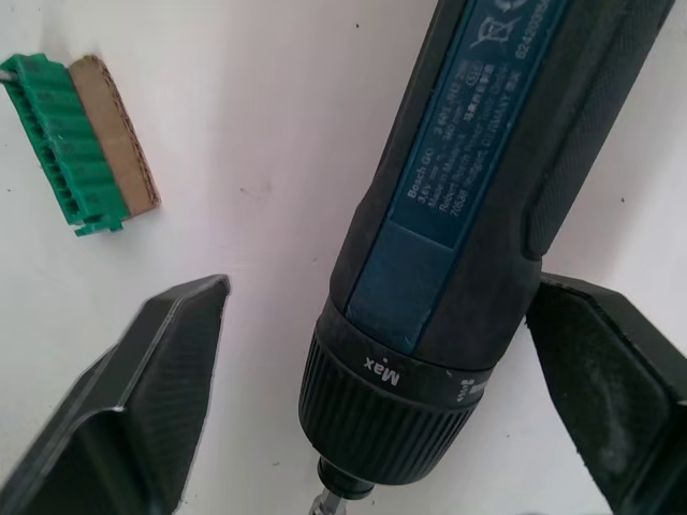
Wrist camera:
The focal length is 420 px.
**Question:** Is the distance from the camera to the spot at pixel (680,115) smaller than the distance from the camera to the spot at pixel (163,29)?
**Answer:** Yes

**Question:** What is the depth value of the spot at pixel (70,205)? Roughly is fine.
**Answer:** Estimated at 4 inches.

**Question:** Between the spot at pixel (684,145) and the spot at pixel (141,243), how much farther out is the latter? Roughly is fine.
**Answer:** About 2 inches.

